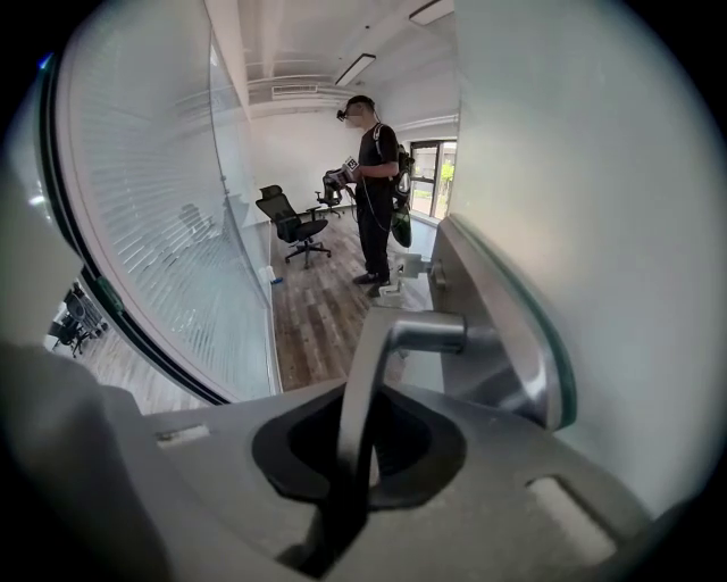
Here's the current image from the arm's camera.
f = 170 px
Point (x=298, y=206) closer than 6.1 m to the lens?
Yes.
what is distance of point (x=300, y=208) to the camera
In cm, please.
385.3
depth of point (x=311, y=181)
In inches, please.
143.7
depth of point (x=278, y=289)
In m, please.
1.789
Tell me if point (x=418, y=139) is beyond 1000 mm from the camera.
Yes.
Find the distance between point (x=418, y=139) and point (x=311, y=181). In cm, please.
262.5
